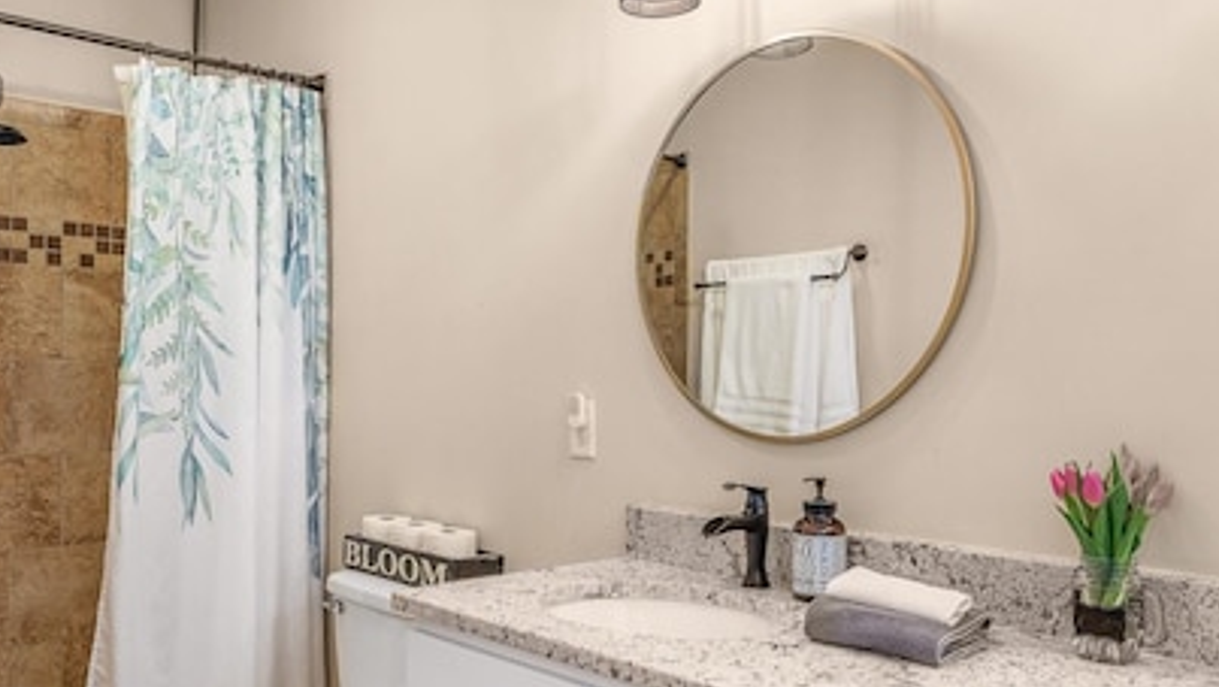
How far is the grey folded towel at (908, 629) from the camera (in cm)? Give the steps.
Edges: (803, 624), (985, 642)
Real size ≈ 23.1 cm
Size in the image = √((985 − 803)² + (642 − 624)²) = 183 px
Focal length ≈ 1020 px
Distance = focal length × real size / size in the image = 1020 × 23.1 / 183 = 128.8 cm
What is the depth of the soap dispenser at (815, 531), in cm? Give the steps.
Edges: (815, 477), (811, 601)
Real size ≈ 19.7 cm
Size in the image = √((815 − 811)² + (601 − 477)²) = 124 px
Distance = focal length × real size / size in the image = 1020 × 19.7 / 124 = 162.0 cm
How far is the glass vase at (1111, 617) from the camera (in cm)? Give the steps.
Edges: (1107, 560), (1107, 663)
Real size ≈ 12.9 cm
Size in the image = 663 − 560 = 103 px
Distance = focal length × real size / size in the image = 1020 × 12.9 / 103 = 127.7 cm
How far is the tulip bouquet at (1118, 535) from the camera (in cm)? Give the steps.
Edges: (1077, 462), (1121, 608)
Real size ≈ 19.3 cm
Size in the image = √((1121 − 1077)² + (608 − 462)²) = 152 px
Distance = focal length × real size / size in the image = 1020 × 19.3 / 152 = 129.5 cm
